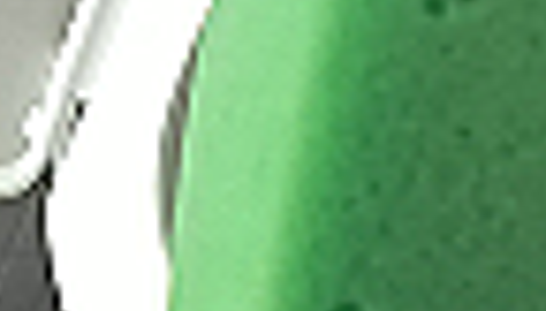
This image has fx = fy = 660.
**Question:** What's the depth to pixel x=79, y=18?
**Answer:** Roughly 39.6 cm from the viewpoint.

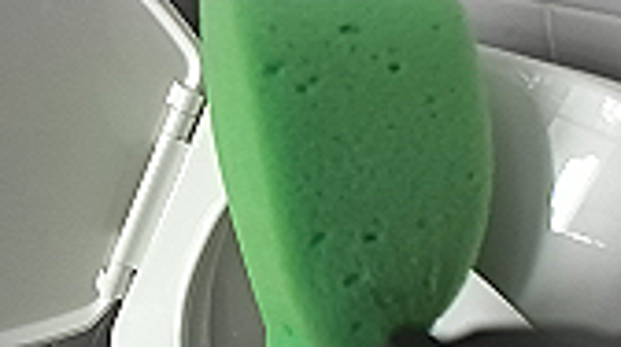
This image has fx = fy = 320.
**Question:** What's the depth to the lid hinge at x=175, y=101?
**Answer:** Roughly 27.3 cm from the viewpoint.

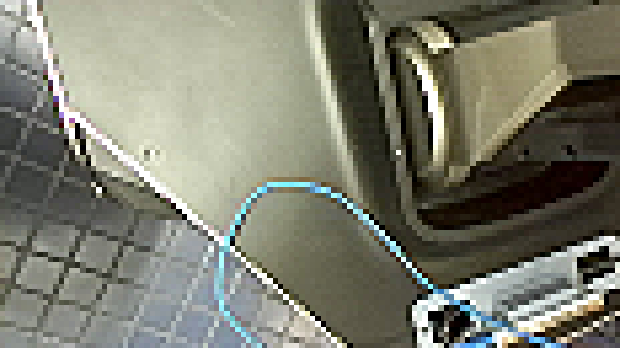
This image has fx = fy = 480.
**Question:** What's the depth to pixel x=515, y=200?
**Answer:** Roughly 40.8 cm from the viewpoint.

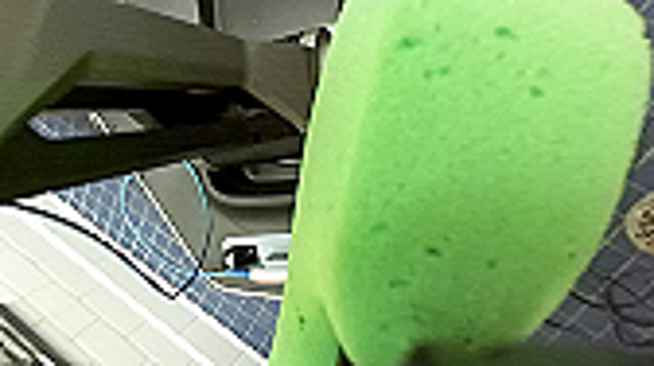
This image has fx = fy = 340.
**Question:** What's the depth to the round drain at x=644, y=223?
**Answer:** Roughly 55.7 cm from the viewpoint.

